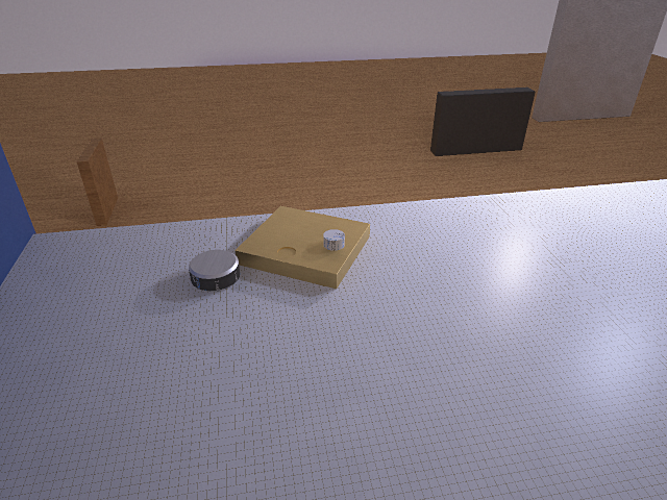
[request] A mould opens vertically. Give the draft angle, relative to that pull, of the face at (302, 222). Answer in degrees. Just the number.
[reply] 90
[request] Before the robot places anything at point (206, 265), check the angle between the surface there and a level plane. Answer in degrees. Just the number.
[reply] 0
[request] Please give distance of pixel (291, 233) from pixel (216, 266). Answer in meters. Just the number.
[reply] 0.163
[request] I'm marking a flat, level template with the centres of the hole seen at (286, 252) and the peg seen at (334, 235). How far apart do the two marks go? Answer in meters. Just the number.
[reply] 0.088
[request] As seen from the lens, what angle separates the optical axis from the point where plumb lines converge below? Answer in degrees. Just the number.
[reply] 57
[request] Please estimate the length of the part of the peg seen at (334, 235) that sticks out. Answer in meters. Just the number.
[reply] 0.021
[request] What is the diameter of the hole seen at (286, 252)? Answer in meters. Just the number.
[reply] 0.034
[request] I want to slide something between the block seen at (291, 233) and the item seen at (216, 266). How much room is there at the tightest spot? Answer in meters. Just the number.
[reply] 0.009
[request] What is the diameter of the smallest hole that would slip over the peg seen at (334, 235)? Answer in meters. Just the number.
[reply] 0.039
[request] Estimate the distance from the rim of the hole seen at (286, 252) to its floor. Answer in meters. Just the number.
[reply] 0.003
